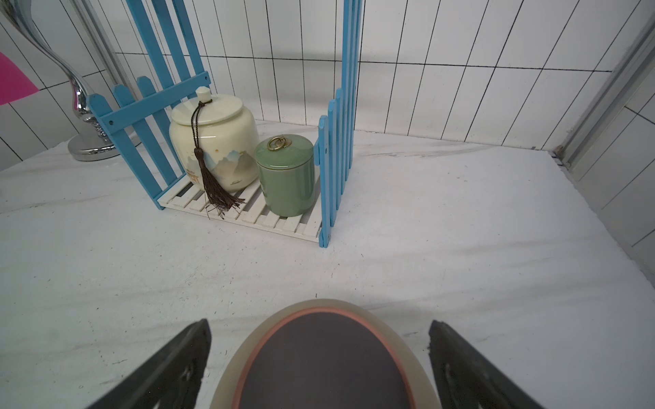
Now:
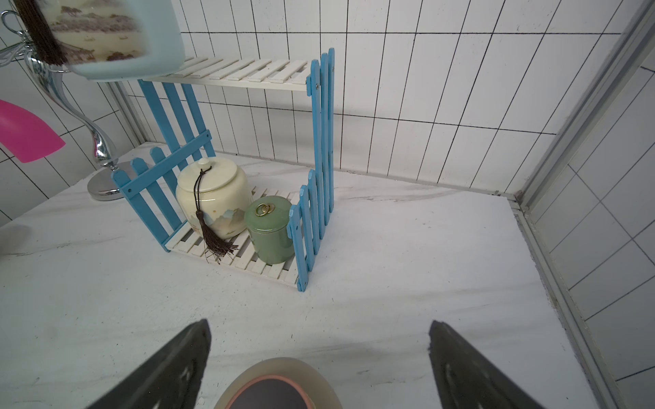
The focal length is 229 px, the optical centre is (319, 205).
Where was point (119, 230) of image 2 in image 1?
[104, 189]
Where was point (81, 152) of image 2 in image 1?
[61, 112]
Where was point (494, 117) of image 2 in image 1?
[539, 55]
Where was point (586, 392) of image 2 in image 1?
out of view
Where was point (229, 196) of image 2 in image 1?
[233, 134]
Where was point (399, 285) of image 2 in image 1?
[440, 239]
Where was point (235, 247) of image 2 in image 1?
[242, 201]
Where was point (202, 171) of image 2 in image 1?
[200, 103]
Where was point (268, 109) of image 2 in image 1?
[274, 61]
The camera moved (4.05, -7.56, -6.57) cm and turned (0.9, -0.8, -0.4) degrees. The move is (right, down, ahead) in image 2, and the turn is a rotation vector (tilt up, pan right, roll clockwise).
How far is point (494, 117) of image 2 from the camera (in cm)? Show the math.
Match in image 1: (539, 55)
Lens distortion: small, but non-square pixels can throw off triangulation
Estimated depth: about 47.4 cm
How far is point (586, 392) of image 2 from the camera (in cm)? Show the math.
Match in image 1: out of view, so can't triangulate
Estimated depth: about 28.1 cm
